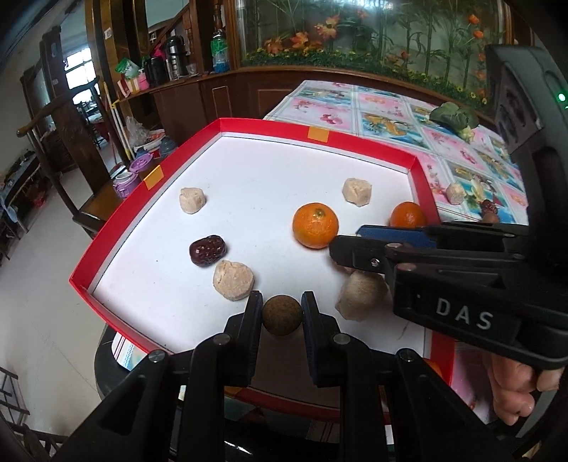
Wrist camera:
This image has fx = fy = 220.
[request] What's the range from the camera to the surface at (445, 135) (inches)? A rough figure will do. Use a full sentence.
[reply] In camera coordinates, the surface at (445, 135) has a depth of 14 in.
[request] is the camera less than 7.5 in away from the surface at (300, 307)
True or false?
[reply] true
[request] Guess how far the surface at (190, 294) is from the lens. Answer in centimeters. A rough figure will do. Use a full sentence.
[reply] The surface at (190, 294) has a depth from the camera of 14 cm.
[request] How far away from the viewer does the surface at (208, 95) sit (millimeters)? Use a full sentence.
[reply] In this image, the depth of the surface at (208, 95) is roughly 1121 mm.
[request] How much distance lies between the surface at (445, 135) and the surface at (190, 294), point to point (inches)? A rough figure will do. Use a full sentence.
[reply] The surface at (190, 294) lies at a distance from the surface at (445, 135) of about 22 in.
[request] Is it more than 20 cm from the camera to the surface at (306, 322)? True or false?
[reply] false
